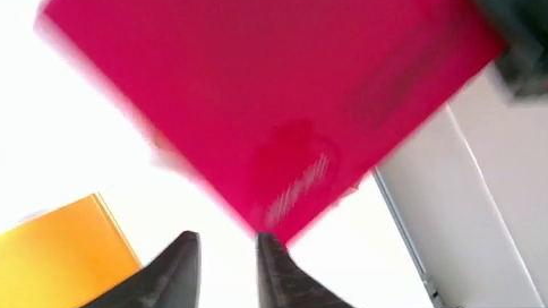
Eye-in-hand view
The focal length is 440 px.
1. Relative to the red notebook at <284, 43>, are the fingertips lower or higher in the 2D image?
Lower
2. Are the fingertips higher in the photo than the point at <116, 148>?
No
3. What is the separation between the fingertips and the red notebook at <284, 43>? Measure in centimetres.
Approximately 16 centimetres
